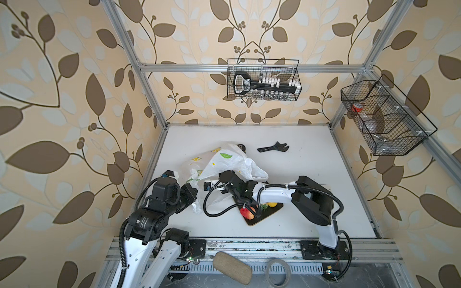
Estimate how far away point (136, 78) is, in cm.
95.3
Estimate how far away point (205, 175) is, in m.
0.76
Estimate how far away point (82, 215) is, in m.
0.63
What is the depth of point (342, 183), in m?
0.95
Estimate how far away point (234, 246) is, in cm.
76.1
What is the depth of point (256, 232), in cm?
80.8
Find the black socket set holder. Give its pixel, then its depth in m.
(243, 83), 0.856 m
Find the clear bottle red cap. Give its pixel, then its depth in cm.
(378, 138), 73.3 cm
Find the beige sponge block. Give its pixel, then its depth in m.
(227, 264), 0.689 m
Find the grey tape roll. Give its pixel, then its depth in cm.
(287, 268), 72.2 cm
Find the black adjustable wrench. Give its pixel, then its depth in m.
(283, 147), 1.095 m
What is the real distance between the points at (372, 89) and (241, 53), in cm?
66.8
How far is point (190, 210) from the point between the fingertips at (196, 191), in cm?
8.3
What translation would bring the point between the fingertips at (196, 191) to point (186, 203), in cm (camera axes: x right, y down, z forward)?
-1.1, 1.3, -10.8
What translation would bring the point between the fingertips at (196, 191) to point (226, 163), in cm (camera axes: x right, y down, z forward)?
10.9, -9.5, 13.1
